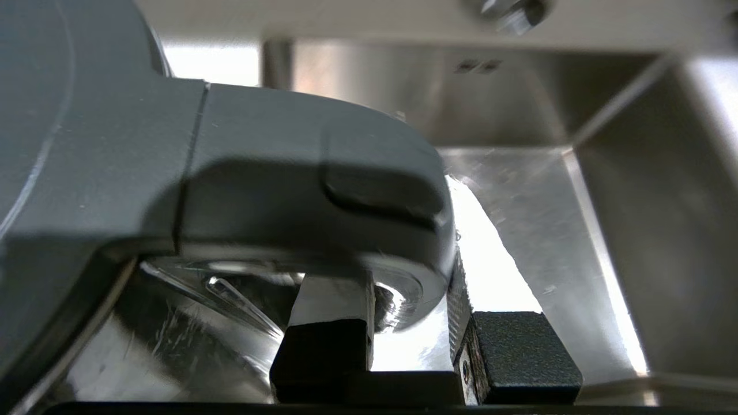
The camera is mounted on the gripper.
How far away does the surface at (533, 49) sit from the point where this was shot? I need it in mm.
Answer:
395 millimetres
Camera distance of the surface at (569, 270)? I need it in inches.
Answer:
20.9 inches
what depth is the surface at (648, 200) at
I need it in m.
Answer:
0.476 metres
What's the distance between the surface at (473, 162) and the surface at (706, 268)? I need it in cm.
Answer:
30.6 centimetres
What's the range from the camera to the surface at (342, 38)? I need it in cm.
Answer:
35.3 centimetres
